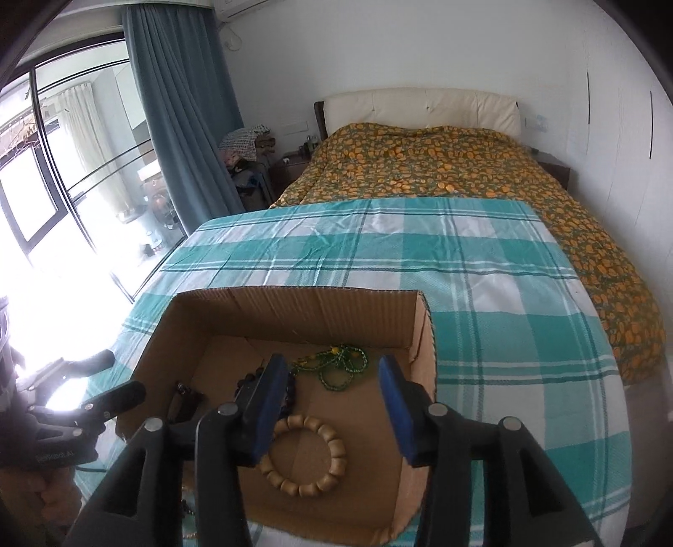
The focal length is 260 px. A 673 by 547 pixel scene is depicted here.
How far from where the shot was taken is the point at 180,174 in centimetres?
137.7

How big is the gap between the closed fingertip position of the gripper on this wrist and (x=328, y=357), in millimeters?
151

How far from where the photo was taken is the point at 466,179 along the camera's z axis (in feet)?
3.892

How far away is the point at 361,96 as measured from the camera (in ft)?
5.236

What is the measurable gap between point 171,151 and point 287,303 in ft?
5.543

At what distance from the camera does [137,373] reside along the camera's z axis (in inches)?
8.55

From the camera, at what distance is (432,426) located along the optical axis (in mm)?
70

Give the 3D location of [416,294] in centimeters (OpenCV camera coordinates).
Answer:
(7.0, 0.3, 20.8)

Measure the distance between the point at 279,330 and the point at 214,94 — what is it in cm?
242.4

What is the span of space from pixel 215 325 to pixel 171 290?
0.232 m

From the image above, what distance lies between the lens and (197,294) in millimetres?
273

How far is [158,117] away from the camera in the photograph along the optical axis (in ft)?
3.541

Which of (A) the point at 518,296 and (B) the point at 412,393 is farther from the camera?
(A) the point at 518,296

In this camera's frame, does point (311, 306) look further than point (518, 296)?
No

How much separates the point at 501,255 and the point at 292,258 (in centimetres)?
35.0

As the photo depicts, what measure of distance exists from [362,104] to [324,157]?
0.566 meters

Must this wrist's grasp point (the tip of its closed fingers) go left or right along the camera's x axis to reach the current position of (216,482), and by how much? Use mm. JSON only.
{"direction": "left", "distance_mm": 29}

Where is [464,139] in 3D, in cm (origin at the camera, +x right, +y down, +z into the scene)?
(95.5, -108.9, 144.8)

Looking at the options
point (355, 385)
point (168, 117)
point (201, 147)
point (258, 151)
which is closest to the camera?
point (355, 385)

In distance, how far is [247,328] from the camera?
11.97 inches

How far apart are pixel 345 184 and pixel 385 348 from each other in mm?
1310

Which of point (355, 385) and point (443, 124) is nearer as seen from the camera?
point (355, 385)

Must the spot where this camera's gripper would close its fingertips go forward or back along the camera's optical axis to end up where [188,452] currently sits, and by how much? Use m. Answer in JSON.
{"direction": "back", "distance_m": 0.067}

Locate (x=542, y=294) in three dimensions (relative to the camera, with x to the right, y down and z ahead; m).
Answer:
(0.291, 0.004, 0.269)

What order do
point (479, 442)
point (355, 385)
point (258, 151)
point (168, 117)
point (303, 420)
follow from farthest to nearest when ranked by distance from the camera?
point (258, 151), point (168, 117), point (355, 385), point (303, 420), point (479, 442)

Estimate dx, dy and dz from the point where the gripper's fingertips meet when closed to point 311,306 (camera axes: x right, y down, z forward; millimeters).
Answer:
(-20, -22, 117)

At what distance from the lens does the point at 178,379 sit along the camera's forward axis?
26.9 cm
